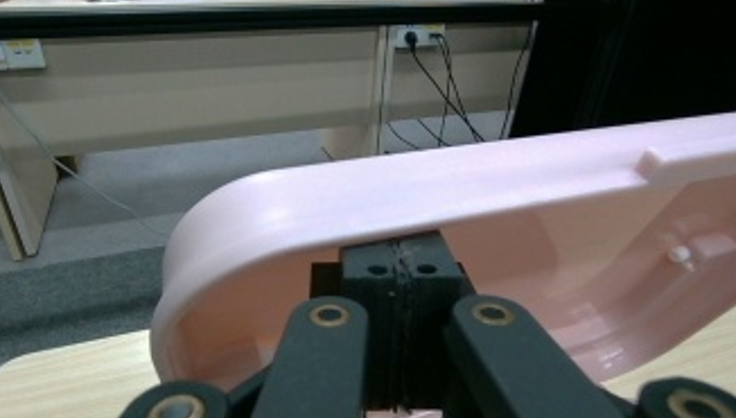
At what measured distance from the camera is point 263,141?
2343 mm

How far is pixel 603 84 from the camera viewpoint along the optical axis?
4.312 feet

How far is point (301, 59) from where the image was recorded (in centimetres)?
148.3

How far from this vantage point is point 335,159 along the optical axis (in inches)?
83.07

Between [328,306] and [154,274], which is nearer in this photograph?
[328,306]

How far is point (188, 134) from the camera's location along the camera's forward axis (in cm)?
148.0

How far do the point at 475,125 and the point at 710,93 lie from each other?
2.826 ft

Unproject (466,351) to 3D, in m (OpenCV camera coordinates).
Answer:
(0.013, 0.019, 0.067)

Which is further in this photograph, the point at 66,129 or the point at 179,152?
the point at 179,152

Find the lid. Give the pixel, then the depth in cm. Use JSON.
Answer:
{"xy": [495, 211], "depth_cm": 10.2}

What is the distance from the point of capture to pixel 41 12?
0.79 meters

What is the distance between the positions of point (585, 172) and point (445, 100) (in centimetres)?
167.0

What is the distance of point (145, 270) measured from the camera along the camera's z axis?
147.1cm

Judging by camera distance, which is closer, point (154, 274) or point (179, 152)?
point (154, 274)

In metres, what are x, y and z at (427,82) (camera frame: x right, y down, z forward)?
(0.200, -0.429, 1.670)

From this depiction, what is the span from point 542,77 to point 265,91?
80.9cm

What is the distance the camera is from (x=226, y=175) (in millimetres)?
2025

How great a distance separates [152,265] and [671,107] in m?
1.49
